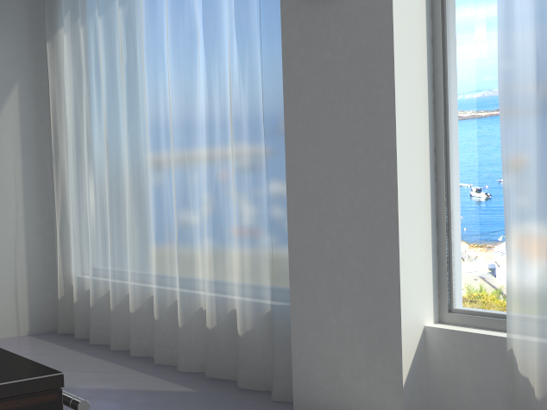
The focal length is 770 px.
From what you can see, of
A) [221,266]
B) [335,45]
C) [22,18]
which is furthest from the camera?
[22,18]

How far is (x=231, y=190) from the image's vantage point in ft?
14.6

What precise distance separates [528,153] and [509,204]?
230 millimetres

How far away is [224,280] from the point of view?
4515mm

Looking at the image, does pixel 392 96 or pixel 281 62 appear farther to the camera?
pixel 281 62

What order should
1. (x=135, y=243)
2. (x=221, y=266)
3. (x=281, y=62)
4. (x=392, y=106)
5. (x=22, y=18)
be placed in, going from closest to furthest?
(x=392, y=106) → (x=281, y=62) → (x=221, y=266) → (x=135, y=243) → (x=22, y=18)

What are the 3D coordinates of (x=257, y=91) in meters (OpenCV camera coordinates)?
(-0.09, -0.63, 4.24)

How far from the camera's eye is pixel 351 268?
3.55 metres

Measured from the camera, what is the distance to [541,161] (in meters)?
2.83

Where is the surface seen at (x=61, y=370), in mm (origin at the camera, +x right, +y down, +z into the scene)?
(-1401, 1095, 4985)

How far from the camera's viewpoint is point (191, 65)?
4.73 metres

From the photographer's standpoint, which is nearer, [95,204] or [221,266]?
[221,266]

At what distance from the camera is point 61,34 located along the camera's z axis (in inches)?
245

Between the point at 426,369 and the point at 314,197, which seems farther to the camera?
the point at 314,197

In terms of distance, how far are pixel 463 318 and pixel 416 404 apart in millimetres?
434

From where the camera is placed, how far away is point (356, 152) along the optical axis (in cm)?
350

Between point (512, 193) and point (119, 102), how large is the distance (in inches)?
130

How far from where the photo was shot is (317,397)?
3755 mm

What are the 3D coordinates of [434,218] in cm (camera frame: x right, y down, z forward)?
(72, 6, 346)

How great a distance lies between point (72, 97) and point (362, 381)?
3613 millimetres

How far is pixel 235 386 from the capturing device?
4.44 meters

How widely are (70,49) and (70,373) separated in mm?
2584

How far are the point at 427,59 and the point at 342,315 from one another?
4.03 feet
